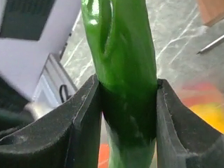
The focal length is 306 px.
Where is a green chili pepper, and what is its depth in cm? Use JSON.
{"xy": [120, 39], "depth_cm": 11.9}
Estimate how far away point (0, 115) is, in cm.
24.9
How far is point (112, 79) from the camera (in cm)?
12.4
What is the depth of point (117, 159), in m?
0.138
